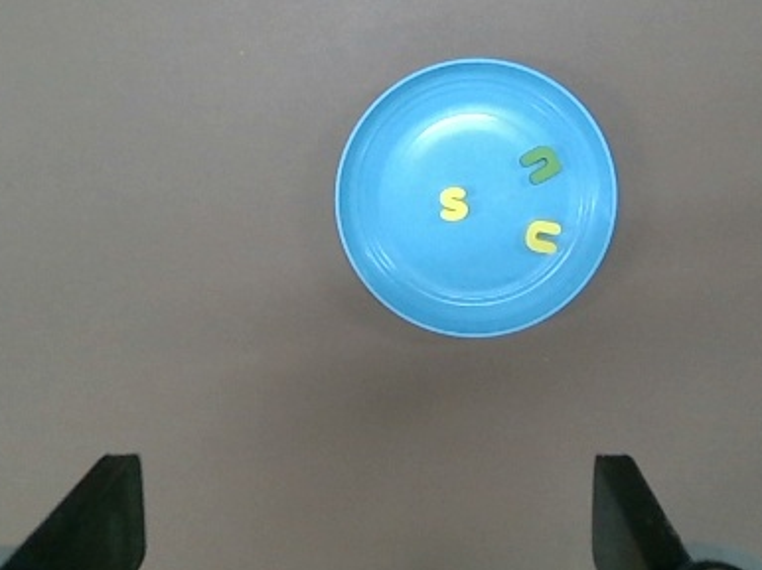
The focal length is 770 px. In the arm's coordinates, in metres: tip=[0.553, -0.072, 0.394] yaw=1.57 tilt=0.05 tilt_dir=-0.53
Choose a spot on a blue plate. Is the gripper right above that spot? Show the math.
Blue plate: pixel (476, 202)
Spot straight below the gripper: (418, 197)
Gap right in the picture ~ 0.042 m
Gap up in the picture ~ -0.004 m
Picture right, in the arm's axes = (cos(yaw), sin(yaw)) = (cos(1.57), sin(1.57)) = (0.001, 1.000)
Picture up, in the arm's axes = (-sin(yaw), cos(yaw)) = (-1.000, 0.001)
Move = gap right * picture right + gap up * picture up = 0.042 * (0.001, 1.000) + (-0.004) * (-1.000, 0.001) = (0.004, 0.042) m
New position = tip + move = (0.553, -0.072) + (0.004, 0.042) = (0.557, -0.030) m
Distance to move = sqrt(0.004**2 + 0.042**2) = 0.042 m
Lined up (within 0.02 m)? 0.042 >= 0.02, so no
